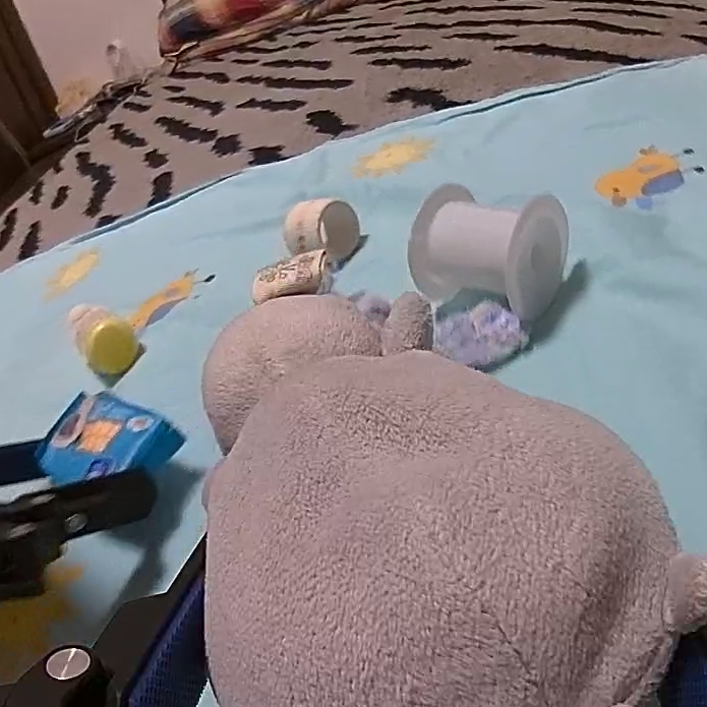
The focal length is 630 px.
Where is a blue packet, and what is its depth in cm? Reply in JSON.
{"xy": [110, 440], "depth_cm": 22.5}
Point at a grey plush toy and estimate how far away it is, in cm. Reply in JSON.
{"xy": [425, 578], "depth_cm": 7.2}
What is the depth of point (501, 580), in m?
0.07
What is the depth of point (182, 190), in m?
0.53
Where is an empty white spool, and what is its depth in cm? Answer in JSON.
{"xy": [491, 247], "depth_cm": 21.7}
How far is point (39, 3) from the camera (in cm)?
149.4
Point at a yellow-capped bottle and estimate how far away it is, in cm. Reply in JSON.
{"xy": [110, 339], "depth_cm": 30.7}
